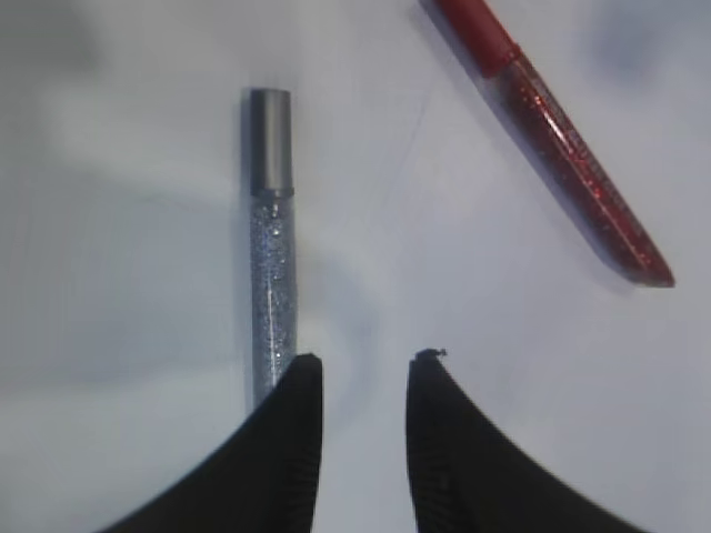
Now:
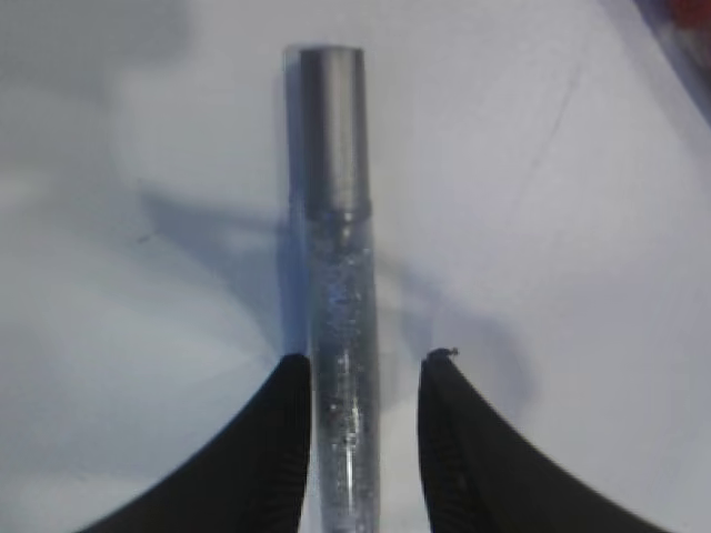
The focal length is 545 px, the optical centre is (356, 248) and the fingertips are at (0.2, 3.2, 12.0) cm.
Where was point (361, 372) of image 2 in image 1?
[285, 301]
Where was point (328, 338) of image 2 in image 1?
[261, 277]
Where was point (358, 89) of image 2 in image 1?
[286, 115]
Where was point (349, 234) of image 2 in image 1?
[278, 207]
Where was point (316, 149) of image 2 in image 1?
[258, 150]
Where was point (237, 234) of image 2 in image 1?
[204, 202]
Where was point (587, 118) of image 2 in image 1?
[433, 133]
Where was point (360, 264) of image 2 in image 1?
[285, 227]
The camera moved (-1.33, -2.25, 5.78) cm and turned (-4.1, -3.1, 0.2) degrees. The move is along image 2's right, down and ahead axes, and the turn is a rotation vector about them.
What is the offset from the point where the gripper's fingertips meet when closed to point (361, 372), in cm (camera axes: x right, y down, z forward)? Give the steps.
In image 1: (285, 301)
Lens distortion: small
Without the rotation = (285, 301) rotated by (4.1, 3.1, -0.2) degrees = (315, 262)
Disparity in y = 262 - 372 = -110 px
Pixels from centre = 262 - 248 = 14 px
Depth = (focal length * move down - pixels from centre * move ahead) / disparity = (545 * (-2.25) - 14 * 5.78) / (-110) = (-1226.25 - 80.92) / (-110) = -1307.17 / (-110) = 11.9 cm
Right of the camera = (x - centre x) * depth / focal length = (361 - 356) * 11.9 / 545 = 0.1 cm
Down from the camera = (y - centre y) * depth / focal length = (372 - 248) * 11.9 / 545 = 2.7 cm
Offset = (right, down, depth) - fingertips = (0.1, 2.7, 11.9) - (0.2, 3.2, 12.0) = (-0.1, -0.5, -0.1) cm
Between the fingers? yes
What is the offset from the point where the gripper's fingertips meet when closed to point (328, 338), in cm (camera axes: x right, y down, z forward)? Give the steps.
In image 1: (261, 277)
Lens distortion: small
Without the rotation = (261, 277) rotated by (4.1, 3.1, -0.2) degrees = (291, 238)
Disparity in y = 238 - 338 = -100 px
Pixels from centre = 238 - 248 = -10 px
Depth = (focal length * move down - pixels from centre * move ahead) / disparity = (545 * (-2.25) - (-10) * 5.78) / (-100) = (-1226.25 - (-57.8)) / (-100) = -1168.45 / (-100) = 11.7 cm
Right of the camera = (x - centre x) * depth / focal length = (328 - 356) * 11.7 / 545 = -0.6 cm
Down from the camera = (y - centre y) * depth / focal length = (338 - 248) * 11.7 / 545 = 1.9 cm
Offset = (right, down, depth) - fingertips = (-0.6, 1.9, 11.7) - (0.2, 3.2, 12.0) = (-0.8, -1.3, -0.3) cm
Between the fingers? maybe
